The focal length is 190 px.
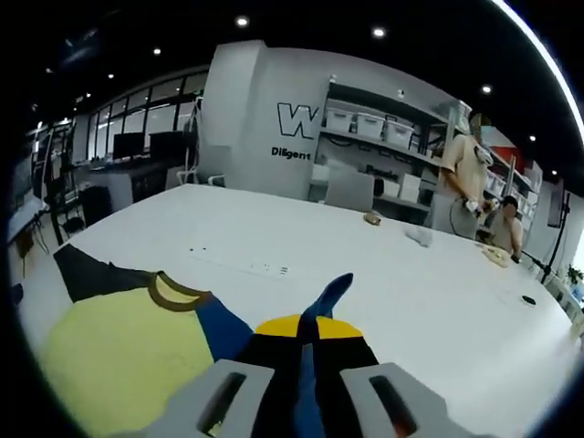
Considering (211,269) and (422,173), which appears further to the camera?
(422,173)

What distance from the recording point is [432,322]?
29.8cm

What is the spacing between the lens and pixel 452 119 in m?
1.462

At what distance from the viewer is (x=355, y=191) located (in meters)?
1.732

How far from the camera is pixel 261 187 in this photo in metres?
2.567

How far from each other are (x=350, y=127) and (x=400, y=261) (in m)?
1.728

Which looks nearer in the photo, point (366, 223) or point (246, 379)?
point (246, 379)

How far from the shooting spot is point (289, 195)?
8.513ft

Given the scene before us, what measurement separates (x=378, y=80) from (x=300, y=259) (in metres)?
2.737

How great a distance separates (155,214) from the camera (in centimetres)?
52.6

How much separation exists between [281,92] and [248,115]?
53.4cm

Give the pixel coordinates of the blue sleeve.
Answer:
(327, 294)

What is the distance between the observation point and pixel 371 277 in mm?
432

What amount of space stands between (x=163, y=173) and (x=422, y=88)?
146.75 inches

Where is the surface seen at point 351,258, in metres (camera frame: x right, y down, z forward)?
(0.129, 0.080, 0.502)

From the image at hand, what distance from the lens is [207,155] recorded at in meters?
2.010

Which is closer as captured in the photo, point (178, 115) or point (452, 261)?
point (452, 261)

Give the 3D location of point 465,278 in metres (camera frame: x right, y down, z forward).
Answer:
(0.555, 0.171, 0.470)
